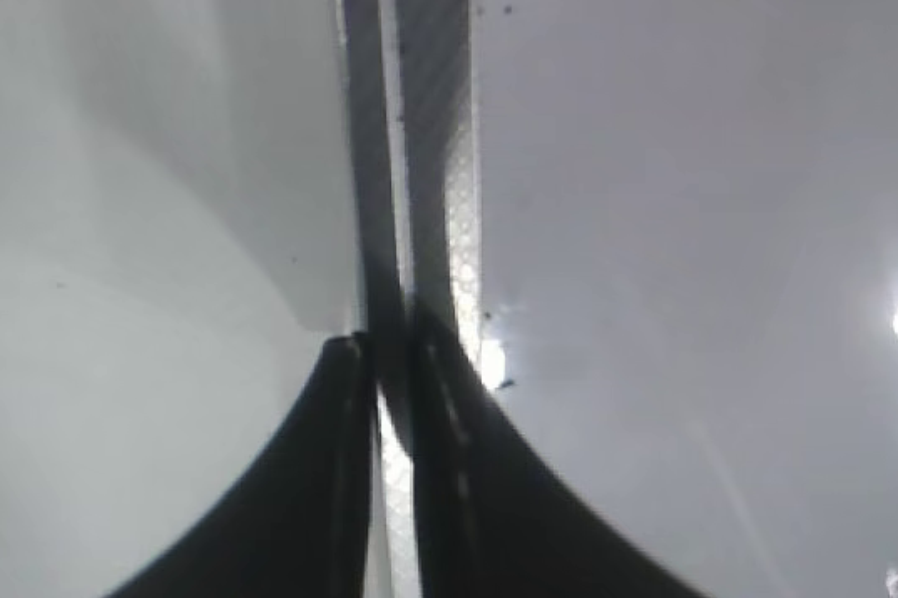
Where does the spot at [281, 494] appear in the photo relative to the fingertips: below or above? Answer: Below.
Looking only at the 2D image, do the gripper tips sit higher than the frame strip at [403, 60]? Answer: No.
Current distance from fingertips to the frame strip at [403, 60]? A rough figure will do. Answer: 2 in.
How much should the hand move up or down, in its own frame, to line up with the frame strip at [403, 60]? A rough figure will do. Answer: 2 in up.
